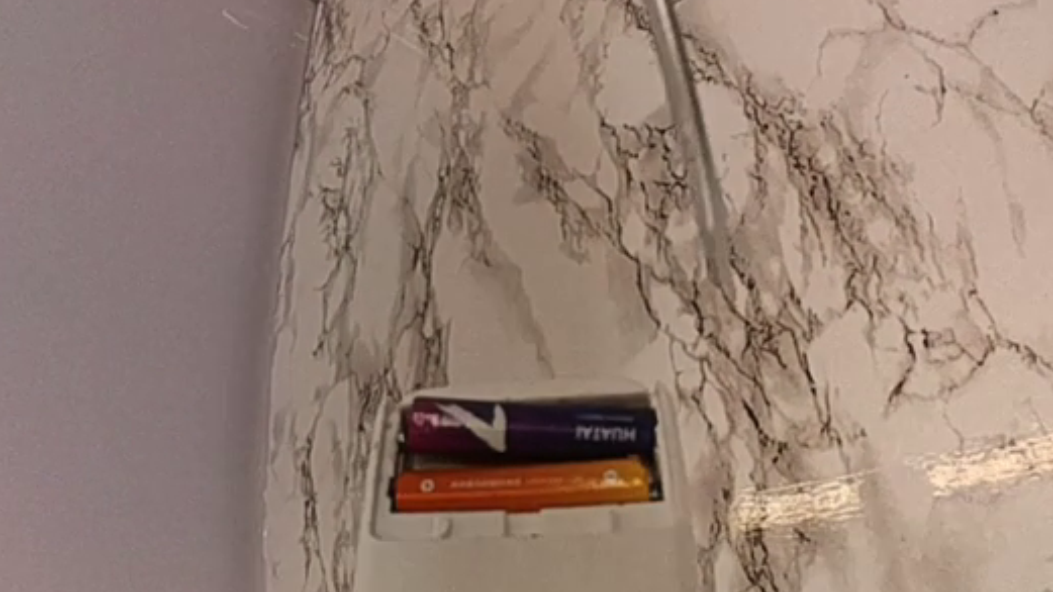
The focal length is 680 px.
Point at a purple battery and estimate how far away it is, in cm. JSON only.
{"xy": [455, 429], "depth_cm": 11.9}
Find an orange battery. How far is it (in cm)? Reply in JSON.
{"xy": [577, 483], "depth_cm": 11.0}
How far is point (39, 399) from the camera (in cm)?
41.9
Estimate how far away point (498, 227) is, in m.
0.386
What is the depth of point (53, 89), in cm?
47.3
